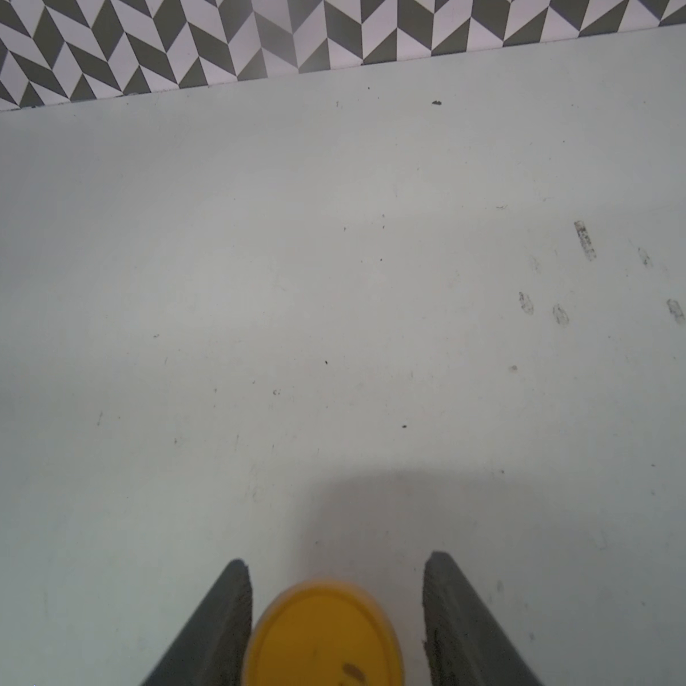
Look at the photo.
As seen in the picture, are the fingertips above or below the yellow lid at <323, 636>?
above
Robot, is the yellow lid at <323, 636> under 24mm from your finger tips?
yes
